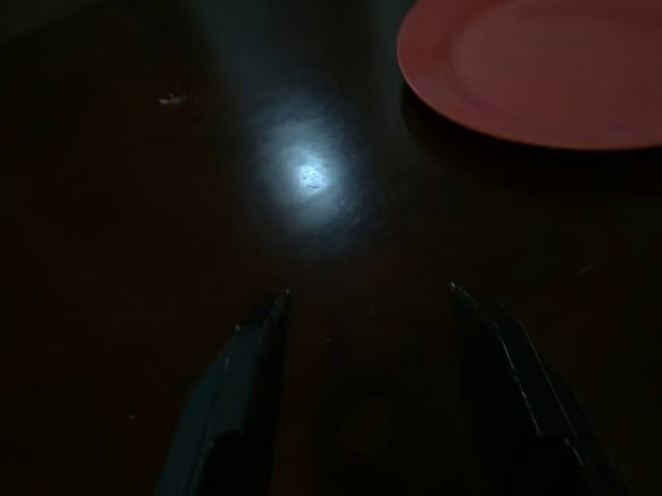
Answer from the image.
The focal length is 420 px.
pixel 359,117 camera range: 22.8 centimetres
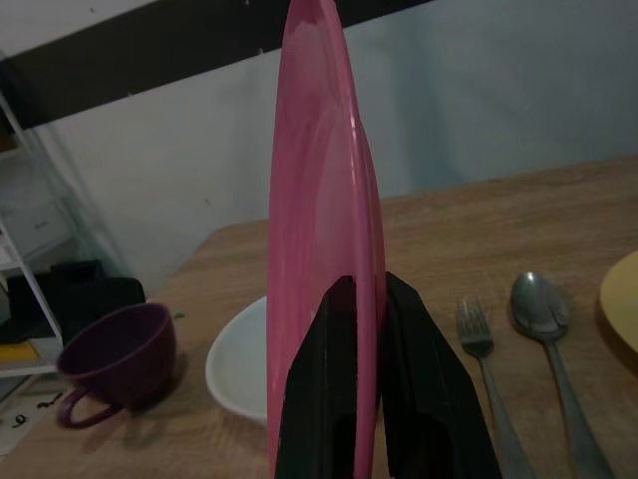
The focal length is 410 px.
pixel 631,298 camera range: 29.1 centimetres
